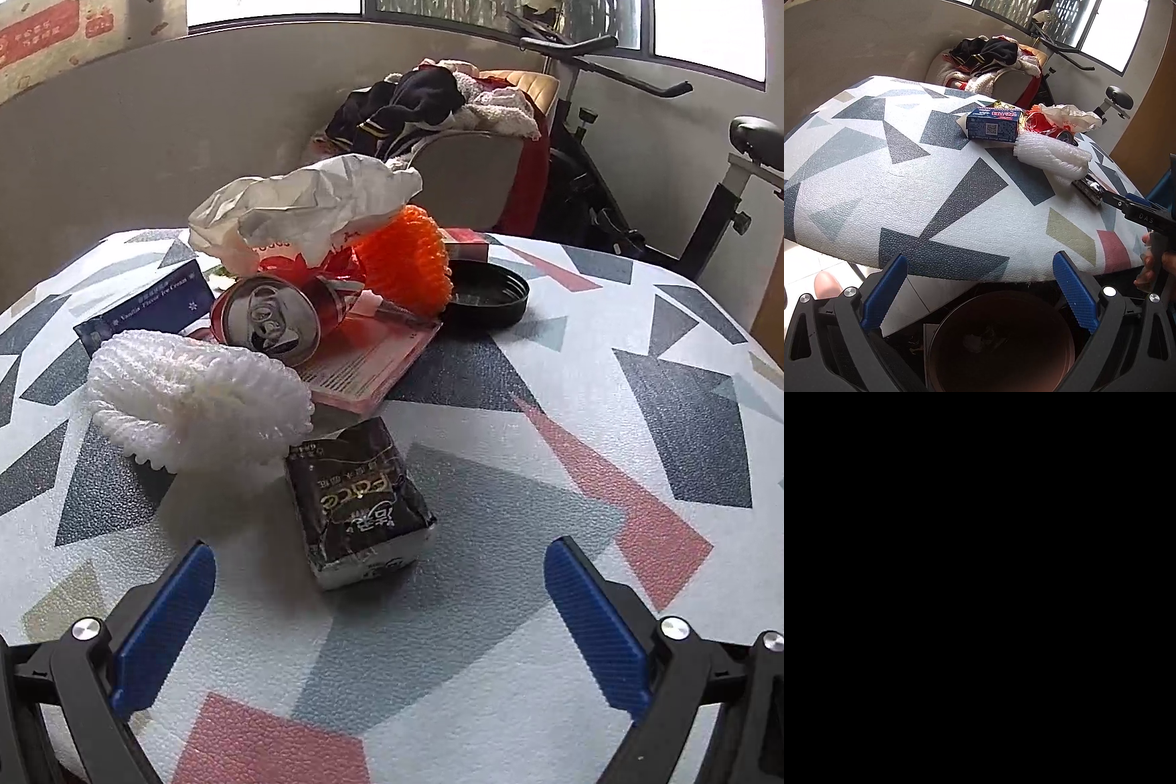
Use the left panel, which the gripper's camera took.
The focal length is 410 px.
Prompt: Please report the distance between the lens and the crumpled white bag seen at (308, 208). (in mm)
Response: Roughly 133 mm.

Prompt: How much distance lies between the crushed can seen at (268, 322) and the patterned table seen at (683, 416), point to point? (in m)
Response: Roughly 0.255 m in a straight line.

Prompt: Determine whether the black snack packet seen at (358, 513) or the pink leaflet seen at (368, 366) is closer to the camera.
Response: The black snack packet is nearer the lens.

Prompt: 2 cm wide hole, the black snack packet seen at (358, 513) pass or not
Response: No.

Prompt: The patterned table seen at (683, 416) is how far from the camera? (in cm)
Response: Maybe 21.3 cm.

